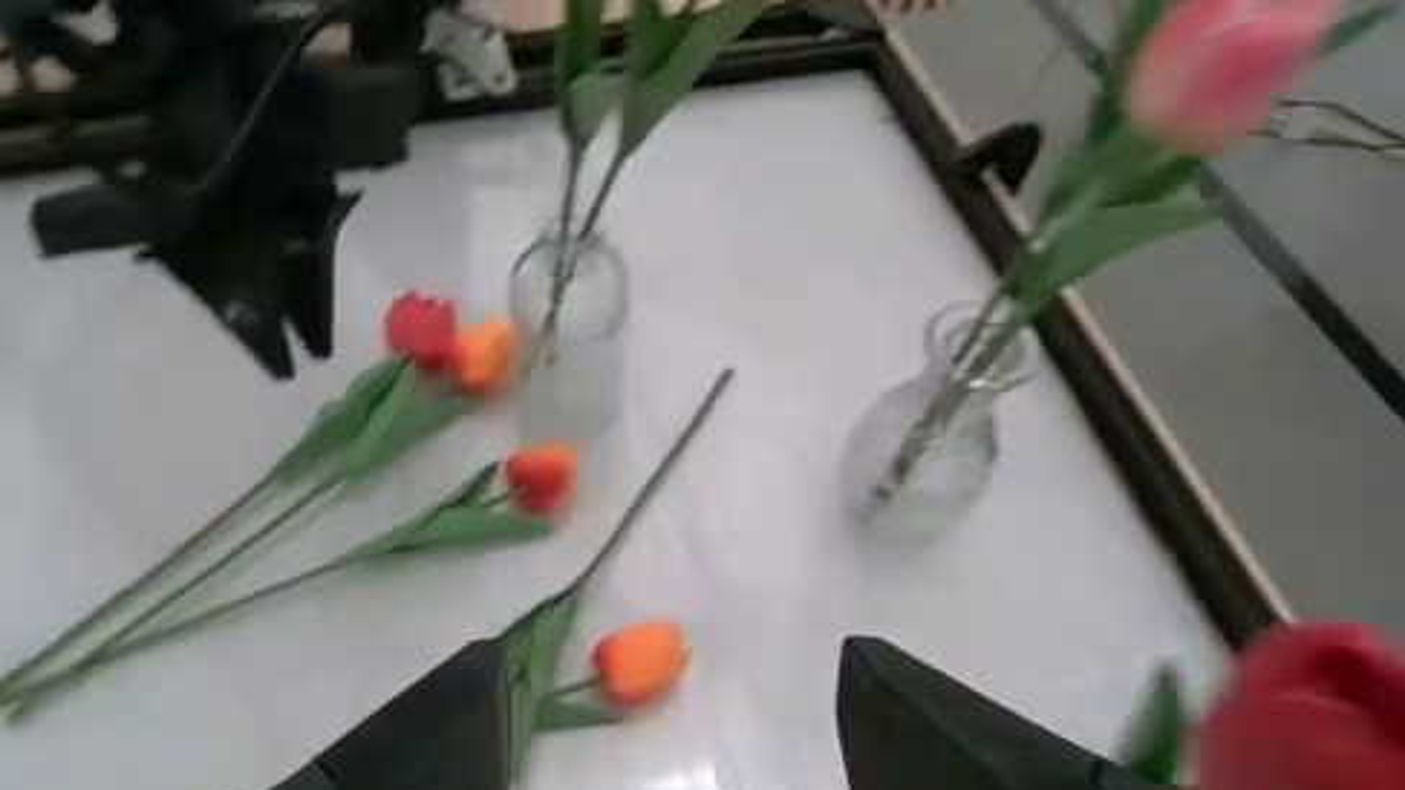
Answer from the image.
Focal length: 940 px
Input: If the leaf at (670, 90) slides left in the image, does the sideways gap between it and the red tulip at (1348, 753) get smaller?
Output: no
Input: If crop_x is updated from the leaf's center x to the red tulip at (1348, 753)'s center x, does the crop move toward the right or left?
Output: right
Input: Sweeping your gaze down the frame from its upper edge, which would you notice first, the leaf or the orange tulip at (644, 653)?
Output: the leaf
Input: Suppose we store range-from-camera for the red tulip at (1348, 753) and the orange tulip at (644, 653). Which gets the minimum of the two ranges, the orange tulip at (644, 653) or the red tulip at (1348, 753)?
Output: the red tulip
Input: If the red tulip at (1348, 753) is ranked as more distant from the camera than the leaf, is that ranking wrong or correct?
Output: wrong
